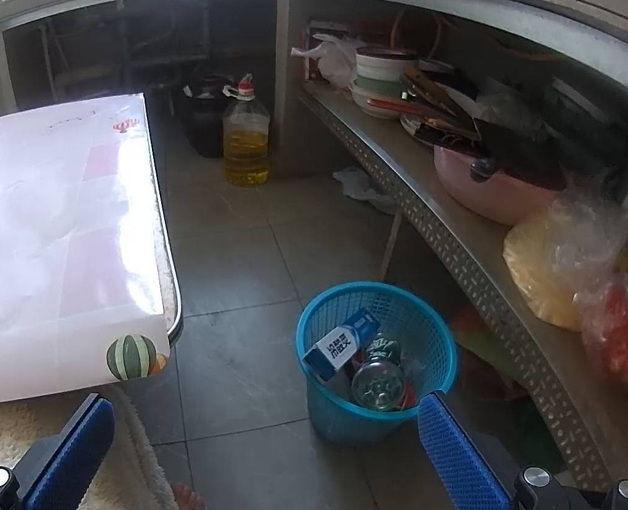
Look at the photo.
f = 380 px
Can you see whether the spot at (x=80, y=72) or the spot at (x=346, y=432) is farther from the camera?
spot at (x=80, y=72)
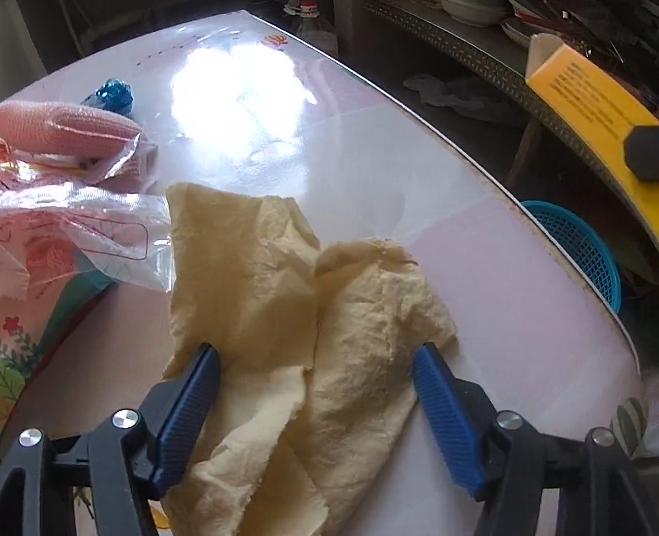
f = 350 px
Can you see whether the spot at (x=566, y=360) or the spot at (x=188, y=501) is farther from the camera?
spot at (x=566, y=360)
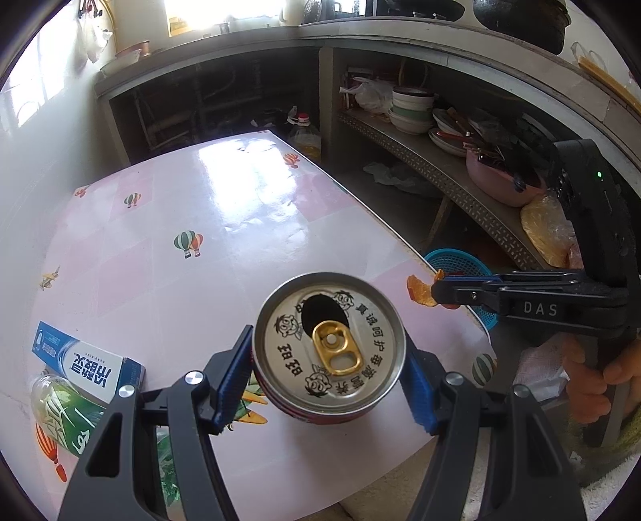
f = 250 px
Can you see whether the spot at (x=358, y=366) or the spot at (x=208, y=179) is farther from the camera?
spot at (x=208, y=179)
